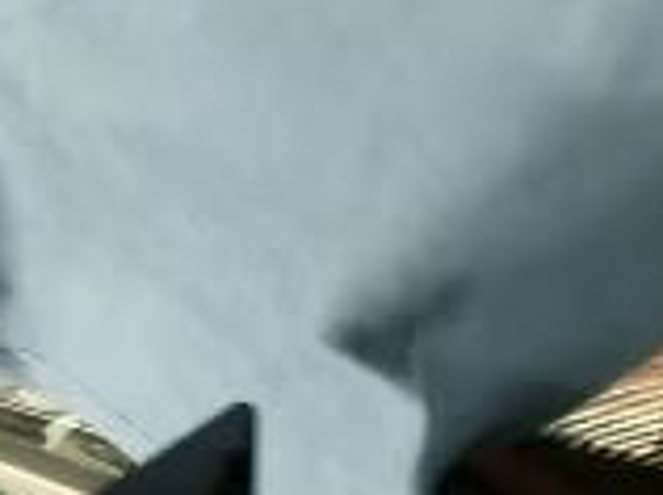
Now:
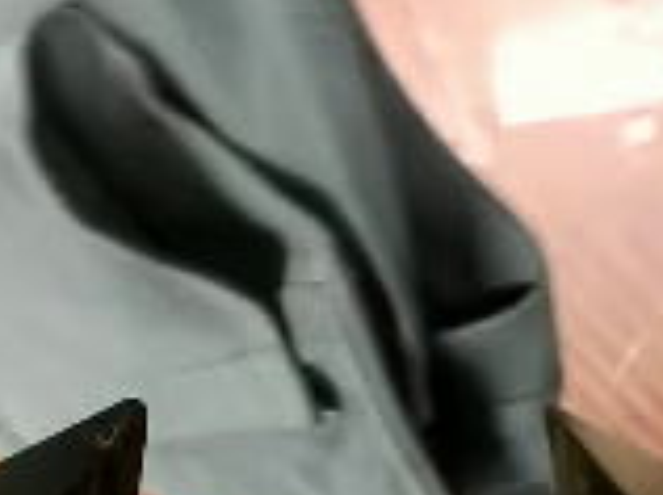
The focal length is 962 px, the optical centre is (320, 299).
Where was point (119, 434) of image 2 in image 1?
on the gripper
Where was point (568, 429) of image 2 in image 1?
on the gripper
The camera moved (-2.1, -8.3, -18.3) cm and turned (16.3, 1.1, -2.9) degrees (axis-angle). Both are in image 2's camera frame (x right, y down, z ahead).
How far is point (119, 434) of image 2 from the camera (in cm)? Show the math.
Match in image 1: it moves with the camera, so can't triangulate
Depth ≈ 17.9 cm
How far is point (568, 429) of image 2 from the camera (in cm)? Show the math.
Match in image 1: it moves with the camera, so can't triangulate
Depth ≈ 18.5 cm
